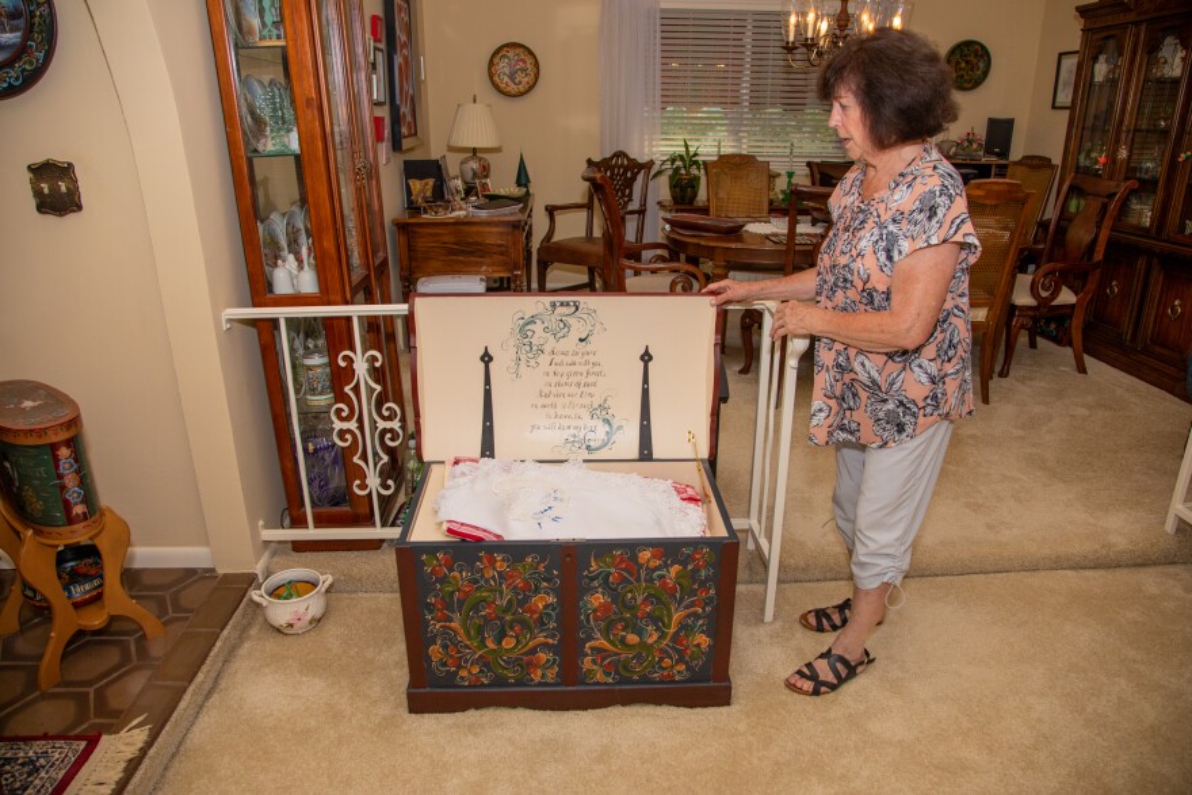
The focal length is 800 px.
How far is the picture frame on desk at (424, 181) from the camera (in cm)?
410.2
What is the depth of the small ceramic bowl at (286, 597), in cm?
209.8
